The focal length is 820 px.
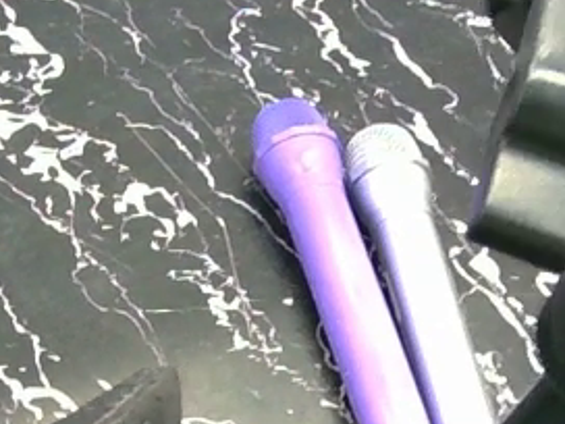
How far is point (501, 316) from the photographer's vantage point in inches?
17.49

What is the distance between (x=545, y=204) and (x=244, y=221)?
1.288 ft

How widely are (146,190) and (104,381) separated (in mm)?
120

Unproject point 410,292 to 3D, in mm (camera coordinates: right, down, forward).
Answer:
(65, 41, 406)

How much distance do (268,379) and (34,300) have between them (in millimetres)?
119

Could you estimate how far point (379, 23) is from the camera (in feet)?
1.959

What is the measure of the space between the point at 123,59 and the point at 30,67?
5.5 cm

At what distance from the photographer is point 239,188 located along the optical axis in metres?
0.472

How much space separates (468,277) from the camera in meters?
0.459

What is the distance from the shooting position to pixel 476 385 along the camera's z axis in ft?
1.246

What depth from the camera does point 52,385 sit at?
14.77 inches

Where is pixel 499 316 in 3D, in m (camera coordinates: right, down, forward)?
(0.122, 0.059, 0.444)

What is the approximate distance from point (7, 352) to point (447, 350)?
0.677 ft

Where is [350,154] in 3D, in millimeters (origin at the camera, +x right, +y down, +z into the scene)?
(38, -31, 458)

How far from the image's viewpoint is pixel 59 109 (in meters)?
0.488

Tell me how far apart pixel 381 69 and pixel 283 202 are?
0.173m

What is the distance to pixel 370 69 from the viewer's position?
56.3 cm

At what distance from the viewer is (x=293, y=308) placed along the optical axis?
1.395 ft
